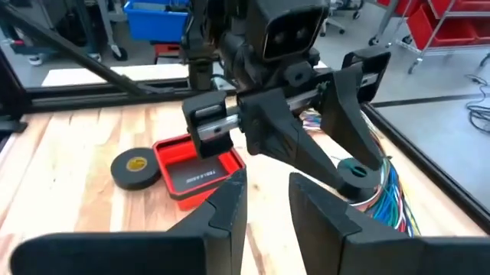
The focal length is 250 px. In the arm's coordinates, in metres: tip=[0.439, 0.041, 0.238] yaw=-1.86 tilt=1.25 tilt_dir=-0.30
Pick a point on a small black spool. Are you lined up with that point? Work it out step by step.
Small black spool: pixel (361, 178)
Spot straight below the gripper: below the image
Gap right in the image ≈ 0.178 m
Gap up in the image ≈ 0.192 m
Image right, in the arm's axes = (cos(yaw), sin(yaw)) = (cos(-1.86), sin(-1.86)) = (-0.285, -0.958)
Image up, in the arm's axes = (-sin(yaw), cos(yaw)) = (0.958, -0.285)
Move = gap right * image right + gap up * image up = 0.178 * (-0.285, -0.958) + 0.192 * (0.958, -0.285) = (0.133, -0.225) m
New position = tip + move = (0.439, 0.041) + (0.133, -0.225) = (0.572, -0.184) m
Length of the move = sqrt(0.133^2 + (-0.225)^2) = 0.261 m
Lined up (within 0.02 m)? 0.261 >= 0.02, so no
